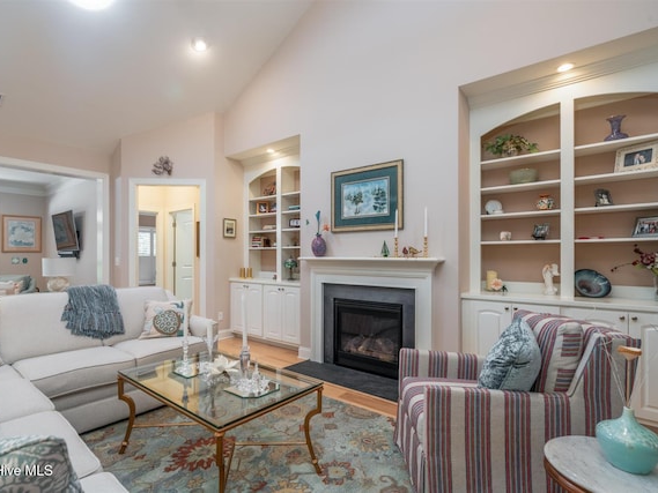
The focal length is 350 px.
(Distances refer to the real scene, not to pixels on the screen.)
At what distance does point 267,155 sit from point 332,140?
131 cm

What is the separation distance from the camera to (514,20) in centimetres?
285

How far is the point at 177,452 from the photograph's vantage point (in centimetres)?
204

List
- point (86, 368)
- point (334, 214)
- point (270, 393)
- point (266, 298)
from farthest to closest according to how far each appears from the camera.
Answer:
1. point (266, 298)
2. point (334, 214)
3. point (86, 368)
4. point (270, 393)

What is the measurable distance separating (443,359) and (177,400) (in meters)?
1.51

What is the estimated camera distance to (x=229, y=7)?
3652mm

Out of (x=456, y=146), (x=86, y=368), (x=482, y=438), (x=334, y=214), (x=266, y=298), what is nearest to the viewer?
(x=482, y=438)

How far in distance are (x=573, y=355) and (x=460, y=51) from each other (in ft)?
8.63

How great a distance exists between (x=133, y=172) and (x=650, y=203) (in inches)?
215

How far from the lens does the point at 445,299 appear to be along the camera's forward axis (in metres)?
3.12

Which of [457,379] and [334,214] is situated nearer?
[457,379]

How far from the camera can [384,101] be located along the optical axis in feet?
11.6

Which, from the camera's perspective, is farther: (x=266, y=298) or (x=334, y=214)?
(x=266, y=298)

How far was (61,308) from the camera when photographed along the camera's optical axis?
105 inches

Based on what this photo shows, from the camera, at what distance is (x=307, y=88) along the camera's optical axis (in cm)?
410

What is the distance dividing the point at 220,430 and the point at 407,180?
265 centimetres

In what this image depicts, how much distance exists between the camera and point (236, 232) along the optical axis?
5.05 metres

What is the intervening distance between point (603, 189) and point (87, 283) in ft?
24.2

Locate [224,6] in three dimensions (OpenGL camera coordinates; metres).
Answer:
(-1.09, 2.51, -3.63)

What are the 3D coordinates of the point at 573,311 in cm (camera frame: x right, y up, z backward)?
(182, -48, -269)

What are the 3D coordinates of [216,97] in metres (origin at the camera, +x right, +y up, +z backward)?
(-1.51, 2.00, -4.66)

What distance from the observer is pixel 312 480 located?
6.00 feet

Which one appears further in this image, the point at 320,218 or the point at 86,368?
the point at 320,218
